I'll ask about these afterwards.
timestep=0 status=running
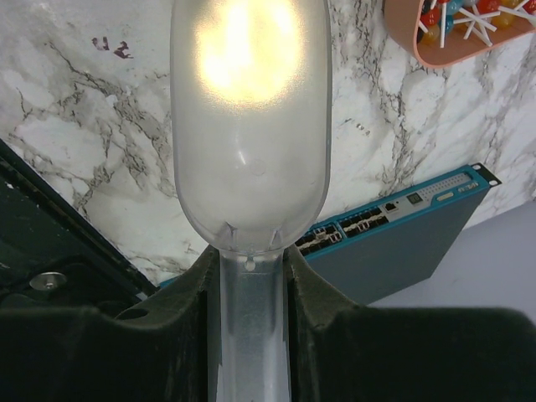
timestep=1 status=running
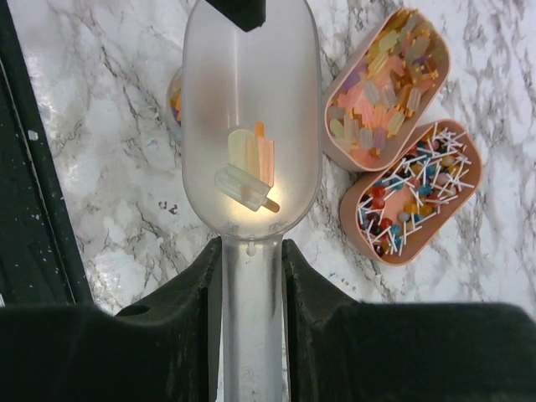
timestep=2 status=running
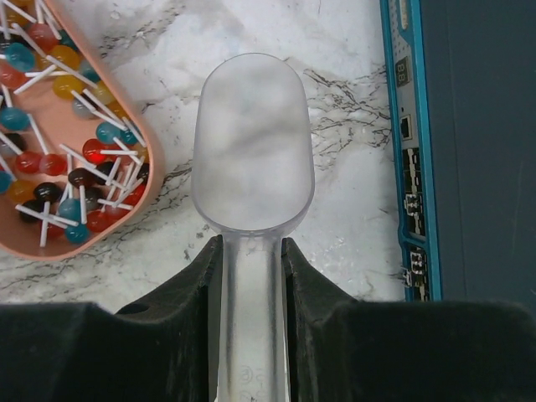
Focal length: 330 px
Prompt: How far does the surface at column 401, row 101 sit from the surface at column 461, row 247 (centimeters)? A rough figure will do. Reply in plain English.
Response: Best guess: 10 cm.

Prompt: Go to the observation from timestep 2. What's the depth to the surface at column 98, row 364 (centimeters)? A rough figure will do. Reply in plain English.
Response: Roughly 4 cm from the viewpoint.

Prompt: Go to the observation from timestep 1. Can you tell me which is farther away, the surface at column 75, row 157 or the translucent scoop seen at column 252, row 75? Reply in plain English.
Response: The surface at column 75, row 157 lies farther out.

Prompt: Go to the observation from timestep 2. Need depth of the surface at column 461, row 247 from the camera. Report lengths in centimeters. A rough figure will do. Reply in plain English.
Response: 20 cm from the camera.

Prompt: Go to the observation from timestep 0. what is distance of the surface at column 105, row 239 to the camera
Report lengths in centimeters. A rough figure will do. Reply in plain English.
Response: 31 cm, roughly.

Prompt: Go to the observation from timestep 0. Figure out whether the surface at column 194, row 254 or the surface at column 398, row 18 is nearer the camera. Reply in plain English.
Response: The nearer one is the surface at column 194, row 254.

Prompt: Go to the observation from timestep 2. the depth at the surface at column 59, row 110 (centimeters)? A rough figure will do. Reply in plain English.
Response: Maybe 21 cm.

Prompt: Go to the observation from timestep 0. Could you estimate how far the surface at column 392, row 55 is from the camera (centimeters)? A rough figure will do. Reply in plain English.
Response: I'd say 27 cm.

